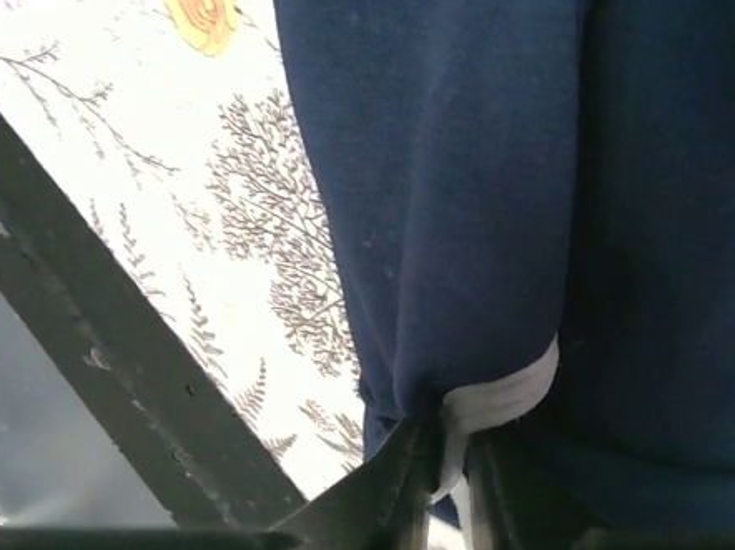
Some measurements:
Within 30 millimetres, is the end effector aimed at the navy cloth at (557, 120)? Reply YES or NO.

NO

